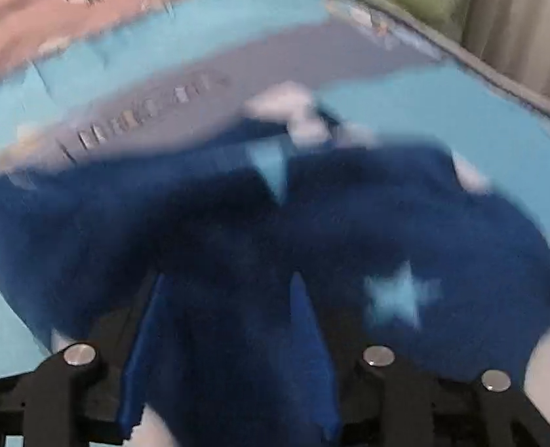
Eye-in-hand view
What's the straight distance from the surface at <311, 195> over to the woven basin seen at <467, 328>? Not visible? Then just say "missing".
missing
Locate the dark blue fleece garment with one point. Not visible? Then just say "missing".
<356, 233>
